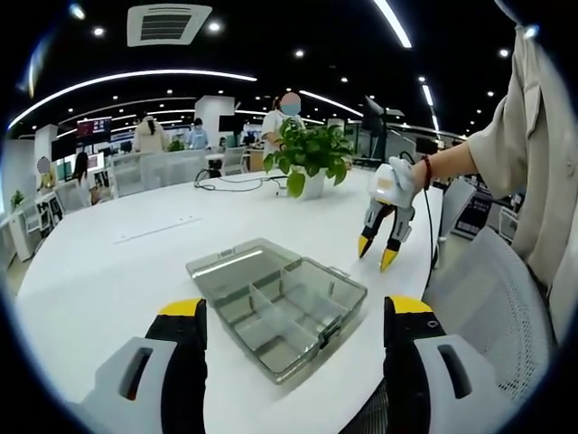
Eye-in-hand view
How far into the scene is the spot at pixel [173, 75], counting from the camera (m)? 2.95
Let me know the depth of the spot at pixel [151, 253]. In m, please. 0.33
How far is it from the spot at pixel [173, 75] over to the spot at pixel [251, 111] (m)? 2.90
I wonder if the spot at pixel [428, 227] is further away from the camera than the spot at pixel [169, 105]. No.
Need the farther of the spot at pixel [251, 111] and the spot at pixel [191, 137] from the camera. spot at pixel [251, 111]
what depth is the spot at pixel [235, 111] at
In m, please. 5.32
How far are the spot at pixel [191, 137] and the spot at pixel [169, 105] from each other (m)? 2.79
